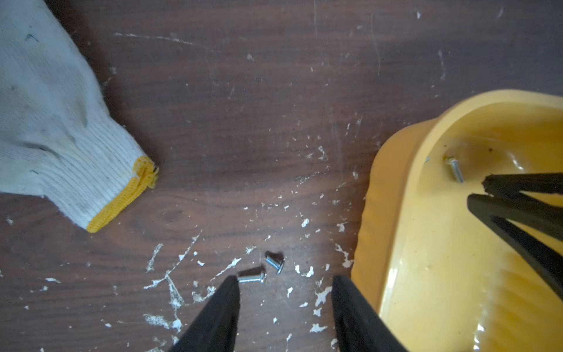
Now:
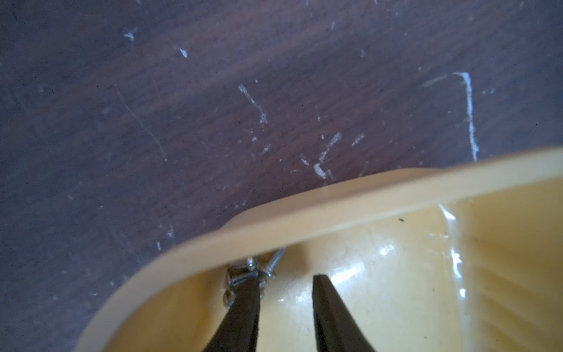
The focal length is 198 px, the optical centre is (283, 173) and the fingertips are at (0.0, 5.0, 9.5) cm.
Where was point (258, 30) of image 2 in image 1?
[463, 23]
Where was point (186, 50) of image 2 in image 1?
[420, 14]
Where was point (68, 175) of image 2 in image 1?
[317, 55]
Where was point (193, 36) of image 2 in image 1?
[427, 8]
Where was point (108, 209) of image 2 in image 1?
[330, 88]
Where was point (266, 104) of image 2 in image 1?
[448, 69]
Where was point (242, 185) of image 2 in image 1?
[413, 112]
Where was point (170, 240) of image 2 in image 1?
[357, 125]
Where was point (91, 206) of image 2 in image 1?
[321, 81]
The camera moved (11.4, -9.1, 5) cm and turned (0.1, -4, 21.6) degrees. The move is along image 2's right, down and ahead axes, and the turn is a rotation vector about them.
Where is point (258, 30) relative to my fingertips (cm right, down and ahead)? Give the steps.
In image 1: (463, 23)
Lens distortion: small
Corrected for the turn = (463, 23) rotated by (-0.1, 4, -21.6) degrees = (415, -47)
Parallax in x = 415 - 258 = 157 px
Pixels from centre = 415 - 283 = 132 px
Depth = (focal length · move right - pixels from centre · move ahead) / parallax = (198 · 11.4 - 132 · 5) / 157 = (2257.2 - 660) / 157 = 1597.2 / 157 = 10.2 cm
Right of the camera ≈ -1.3 cm
Down from the camera ≈ -6.9 cm
From the fingertips = (right, down, depth) - fingertips = (-1.3, -6.9, 10.2) - (0.0, 5.0, 9.5) = (-1.3, -11.9, 0.7) cm
Between the fingers? no
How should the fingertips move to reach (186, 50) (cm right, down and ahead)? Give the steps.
In image 1: (420, 14)
Lens distortion: small
Corrected for the turn = (420, 14) rotated by (-0.1, 4, -21.6) degrees = (368, -35)
Parallax in x = 368 - 186 = 182 px
Pixels from centre = 368 - 283 = 85 px
Depth = (focal length · move right - pixels from centre · move ahead) / parallax = (198 · 11.4 - 85 · 5) / 182 = (2257.2 - 425) / 182 = 1832.2 / 182 = 10.1 cm
Right of the camera ≈ -5.0 cm
Down from the camera ≈ -5.9 cm
From the fingertips = (right, down, depth) - fingertips = (-5.0, -5.9, 10.1) - (0.0, 5.0, 9.5) = (-5.0, -10.9, 0.6) cm
Between the fingers? no
